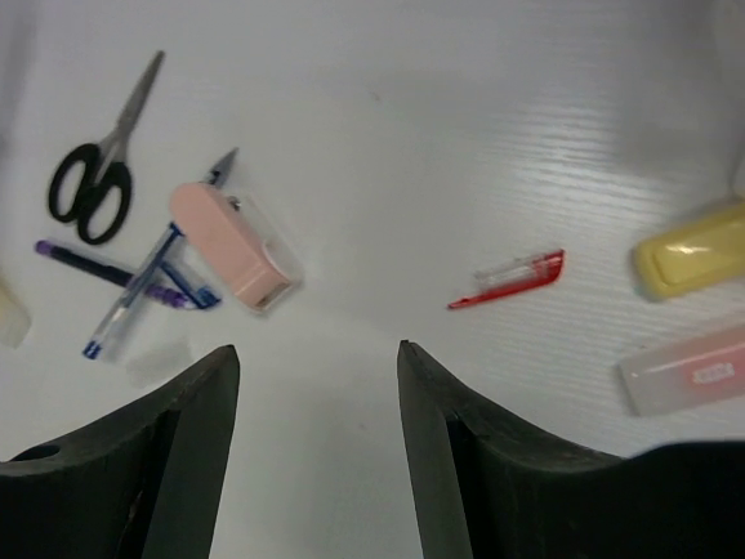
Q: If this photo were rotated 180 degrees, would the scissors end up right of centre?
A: yes
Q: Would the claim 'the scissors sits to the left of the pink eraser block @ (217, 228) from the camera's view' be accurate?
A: yes
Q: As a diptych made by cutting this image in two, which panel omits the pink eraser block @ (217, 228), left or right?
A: right
